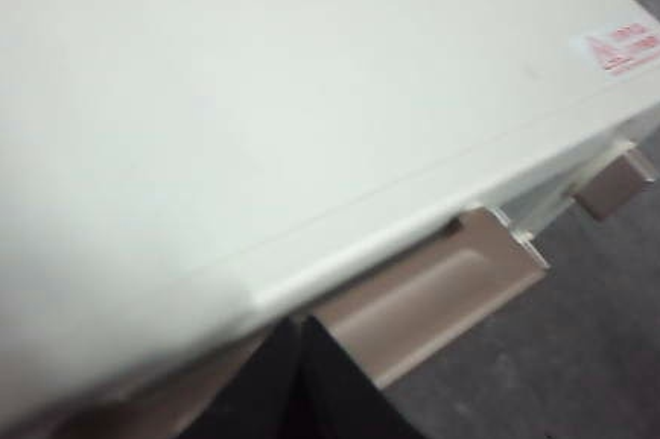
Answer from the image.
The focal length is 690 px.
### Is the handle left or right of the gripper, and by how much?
Close to 3.6cm right.

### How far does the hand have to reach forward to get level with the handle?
5.4cm from the fingertips.

